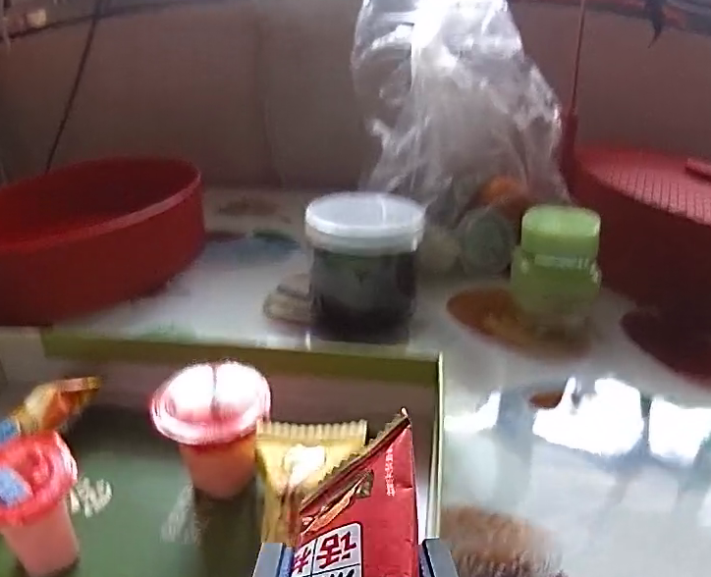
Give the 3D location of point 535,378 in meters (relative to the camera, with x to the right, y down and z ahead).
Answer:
(0.096, 0.046, 0.308)

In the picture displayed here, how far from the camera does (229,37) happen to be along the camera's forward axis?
22.07 inches

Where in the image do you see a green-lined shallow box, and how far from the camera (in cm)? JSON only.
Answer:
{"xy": [428, 372], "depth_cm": 26.3}

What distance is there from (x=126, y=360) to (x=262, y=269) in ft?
0.530

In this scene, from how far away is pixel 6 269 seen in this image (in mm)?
343

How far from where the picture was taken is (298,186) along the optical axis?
0.594 metres

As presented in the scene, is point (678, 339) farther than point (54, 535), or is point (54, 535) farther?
point (678, 339)

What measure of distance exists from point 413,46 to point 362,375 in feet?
0.832

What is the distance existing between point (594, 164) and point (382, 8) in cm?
19.6

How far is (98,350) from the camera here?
282 millimetres

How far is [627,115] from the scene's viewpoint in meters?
0.538

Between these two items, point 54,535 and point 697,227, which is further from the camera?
point 697,227

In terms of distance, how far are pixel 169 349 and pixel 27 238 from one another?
307 mm

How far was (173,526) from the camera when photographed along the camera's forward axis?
215mm

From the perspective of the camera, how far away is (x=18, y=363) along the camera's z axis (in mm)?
293

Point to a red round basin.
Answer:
(75, 235)

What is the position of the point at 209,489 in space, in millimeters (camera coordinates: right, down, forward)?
(-59, 80, 229)

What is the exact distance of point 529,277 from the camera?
1.156 ft

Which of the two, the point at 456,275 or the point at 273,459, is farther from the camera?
the point at 456,275
